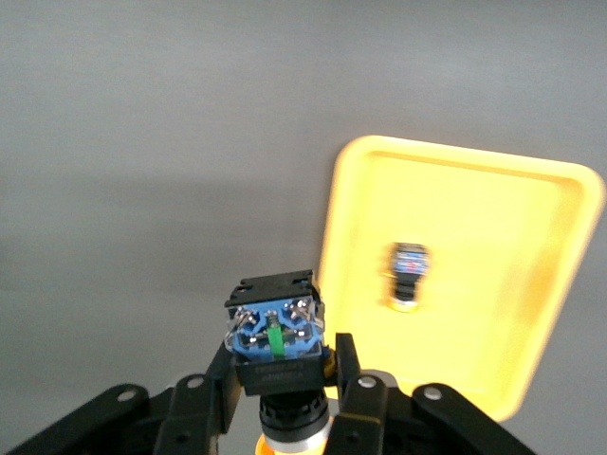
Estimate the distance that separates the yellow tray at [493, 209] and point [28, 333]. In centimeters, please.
63.6 centimeters
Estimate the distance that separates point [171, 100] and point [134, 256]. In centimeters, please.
20.0 centimeters
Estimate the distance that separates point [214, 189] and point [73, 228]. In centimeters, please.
19.5 centimeters
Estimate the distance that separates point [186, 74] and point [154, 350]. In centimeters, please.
36.4 centimeters
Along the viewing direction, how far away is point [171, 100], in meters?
0.395 meters
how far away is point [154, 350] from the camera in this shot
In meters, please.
0.508 meters
